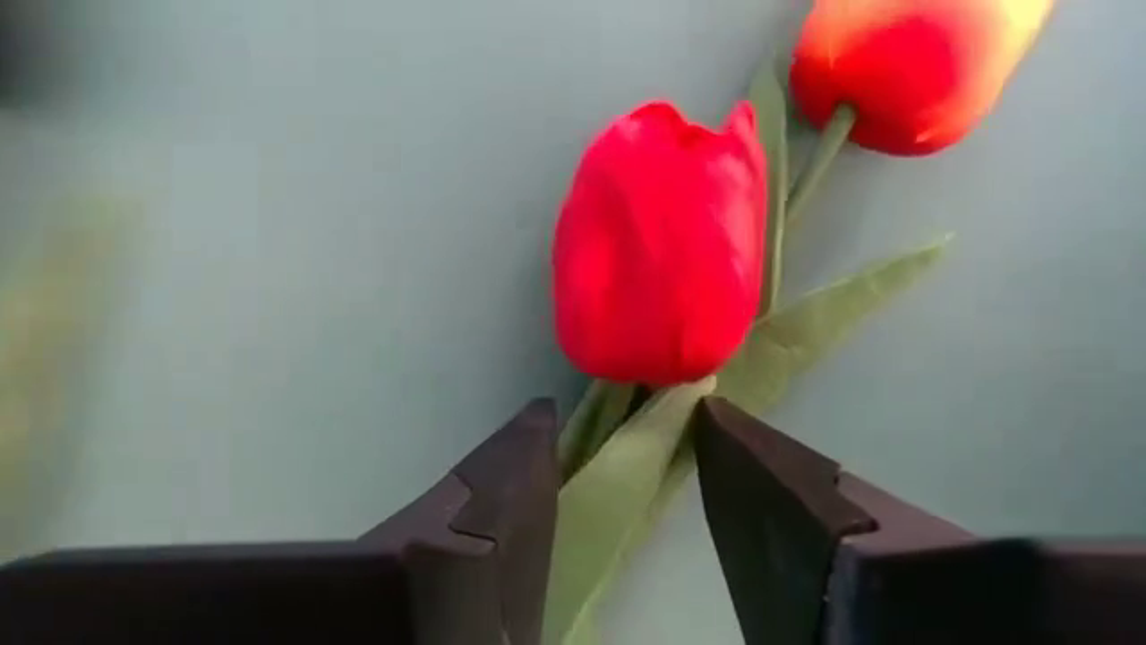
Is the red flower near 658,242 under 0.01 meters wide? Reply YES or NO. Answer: NO
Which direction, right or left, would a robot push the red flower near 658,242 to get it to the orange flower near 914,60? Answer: right
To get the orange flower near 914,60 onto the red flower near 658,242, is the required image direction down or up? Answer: down
